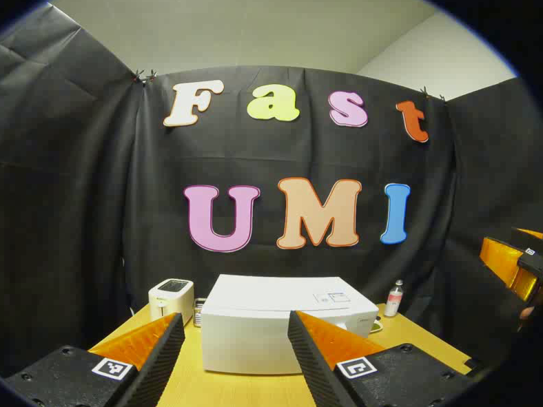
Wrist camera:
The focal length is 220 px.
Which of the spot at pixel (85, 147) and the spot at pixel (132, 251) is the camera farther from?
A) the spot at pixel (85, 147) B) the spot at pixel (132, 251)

B

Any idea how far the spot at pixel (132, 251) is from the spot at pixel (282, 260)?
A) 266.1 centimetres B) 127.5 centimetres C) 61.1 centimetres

C

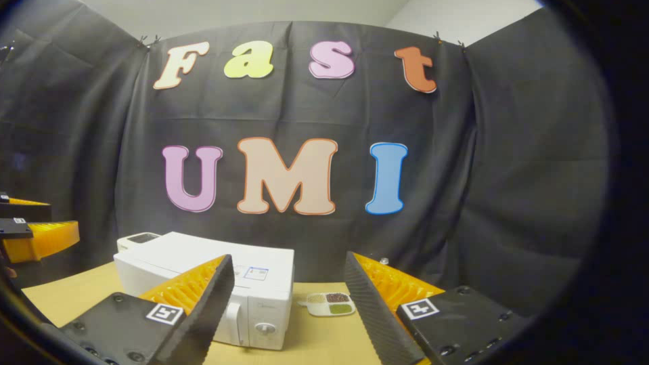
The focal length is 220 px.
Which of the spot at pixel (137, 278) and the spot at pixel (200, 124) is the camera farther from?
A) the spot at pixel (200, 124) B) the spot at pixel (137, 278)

A

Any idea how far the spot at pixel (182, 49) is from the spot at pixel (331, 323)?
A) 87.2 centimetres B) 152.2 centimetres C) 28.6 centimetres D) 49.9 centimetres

B

